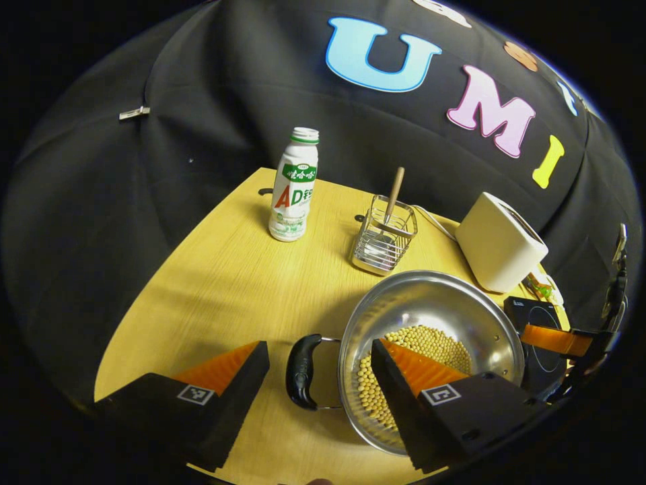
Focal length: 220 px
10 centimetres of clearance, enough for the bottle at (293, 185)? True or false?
True.

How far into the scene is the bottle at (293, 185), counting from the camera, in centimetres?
27.6

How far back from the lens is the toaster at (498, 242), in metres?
0.348

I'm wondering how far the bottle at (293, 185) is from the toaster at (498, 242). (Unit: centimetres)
41.8

